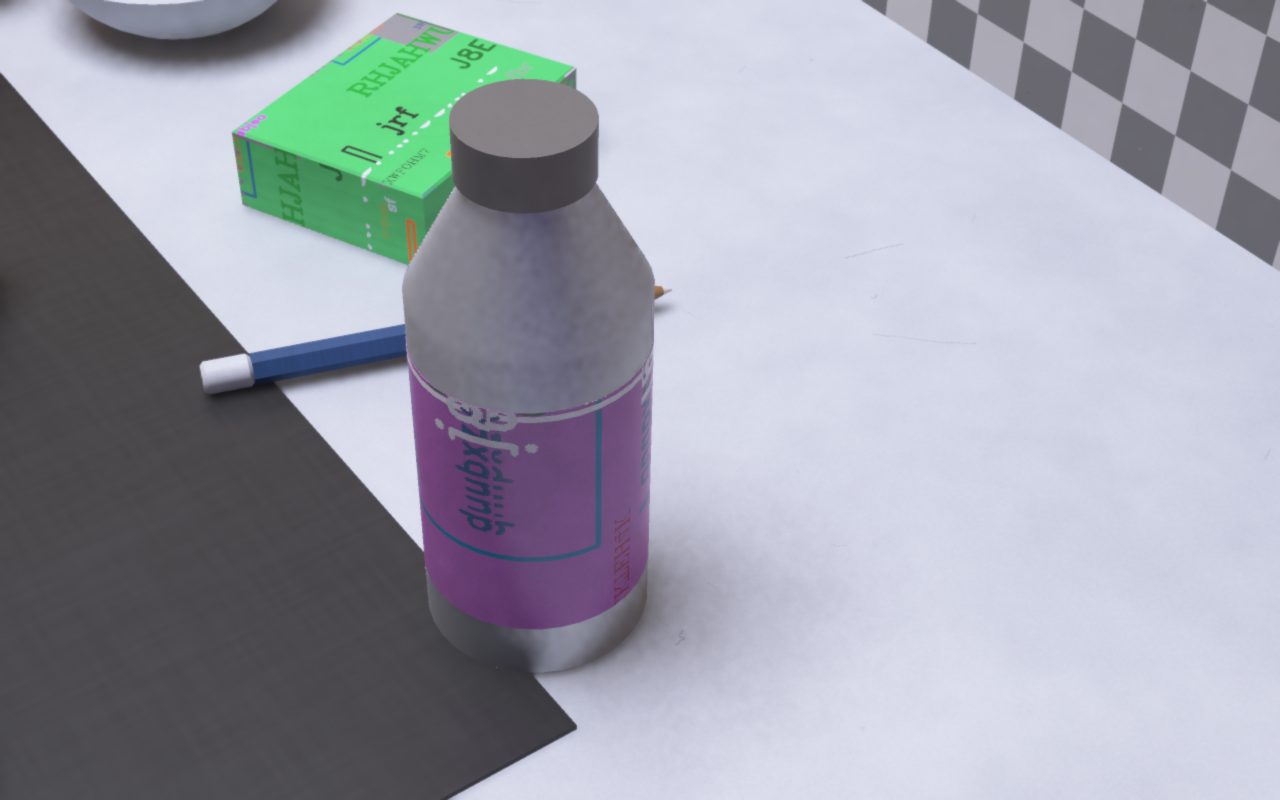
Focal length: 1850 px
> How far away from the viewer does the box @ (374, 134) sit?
0.566 metres
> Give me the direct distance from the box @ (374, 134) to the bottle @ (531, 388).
0.210 metres
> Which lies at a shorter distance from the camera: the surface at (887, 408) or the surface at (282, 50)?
the surface at (887, 408)
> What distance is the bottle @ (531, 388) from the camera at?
0.380 metres
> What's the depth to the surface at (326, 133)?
0.566 metres
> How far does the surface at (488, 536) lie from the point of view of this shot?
0.410 metres
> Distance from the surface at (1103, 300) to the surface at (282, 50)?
0.303 metres
